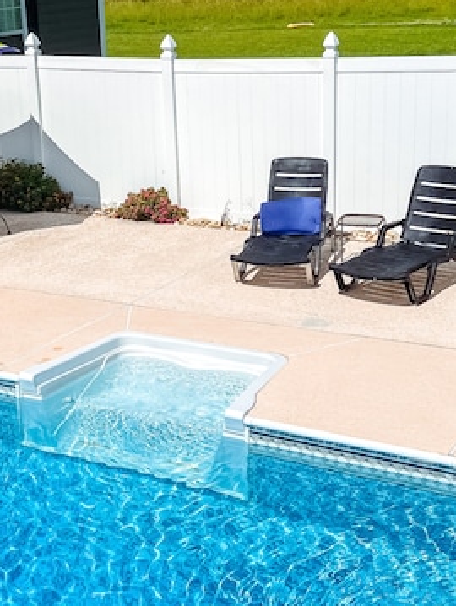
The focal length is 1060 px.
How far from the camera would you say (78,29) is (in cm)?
1880

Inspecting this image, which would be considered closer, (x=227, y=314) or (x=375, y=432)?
(x=375, y=432)

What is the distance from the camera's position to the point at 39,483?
7291 millimetres

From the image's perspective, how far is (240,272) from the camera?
10.7m

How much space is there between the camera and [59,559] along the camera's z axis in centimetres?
646

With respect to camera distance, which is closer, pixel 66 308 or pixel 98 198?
pixel 66 308

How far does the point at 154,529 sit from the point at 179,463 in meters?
0.78

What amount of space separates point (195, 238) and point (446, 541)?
249 inches

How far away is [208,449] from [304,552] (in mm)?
1335

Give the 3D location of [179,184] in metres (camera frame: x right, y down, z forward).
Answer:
(-0.59, -1.44, 12.83)

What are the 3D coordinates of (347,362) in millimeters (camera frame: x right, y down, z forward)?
(943, 468, 8500)

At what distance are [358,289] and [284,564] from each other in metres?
4.41

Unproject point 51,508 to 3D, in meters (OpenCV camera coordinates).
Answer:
(-1.17, 1.36, 6.99)

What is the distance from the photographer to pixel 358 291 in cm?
1027

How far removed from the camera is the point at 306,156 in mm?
11915

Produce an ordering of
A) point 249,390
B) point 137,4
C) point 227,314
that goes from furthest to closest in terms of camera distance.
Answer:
1. point 137,4
2. point 227,314
3. point 249,390

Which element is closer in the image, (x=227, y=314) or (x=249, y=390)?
(x=249, y=390)

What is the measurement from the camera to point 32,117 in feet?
44.6

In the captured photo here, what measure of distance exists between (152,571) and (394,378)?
272cm

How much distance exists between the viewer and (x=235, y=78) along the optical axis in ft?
39.5

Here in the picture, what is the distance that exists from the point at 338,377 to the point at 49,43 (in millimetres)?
11682

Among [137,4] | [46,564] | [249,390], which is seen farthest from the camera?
[137,4]

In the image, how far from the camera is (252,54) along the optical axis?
25.8 metres
